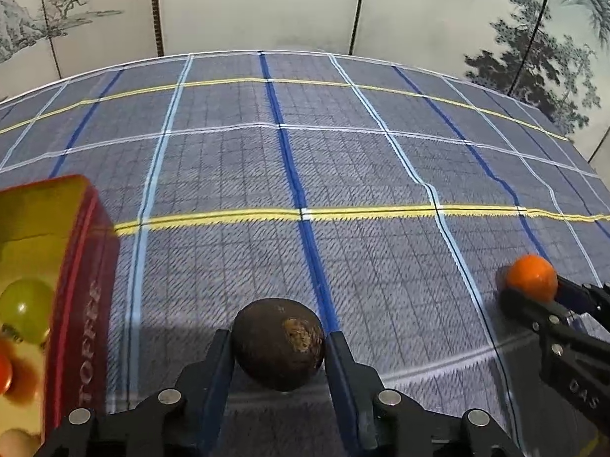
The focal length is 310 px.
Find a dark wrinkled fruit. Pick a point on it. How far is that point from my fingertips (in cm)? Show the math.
Where the fingertips would meet: at (276, 339), depth ≈ 13.1 cm
Dark wrinkled fruit: at (277, 336), depth ≈ 10.6 cm
Forward = object depth − fingertip depth = 10.6 − 13.1 = -2.5 cm
Right of the fingertips ≈ 0.1 cm
Down from the fingertips ≈ -0.8 cm
Distance = √(forward² + right² + down²) = √((-2.5)² + 0.1² + (-0.8)²) = 2.6 cm
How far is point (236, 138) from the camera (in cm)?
23.8
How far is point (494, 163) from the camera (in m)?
0.26
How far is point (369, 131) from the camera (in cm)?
26.0
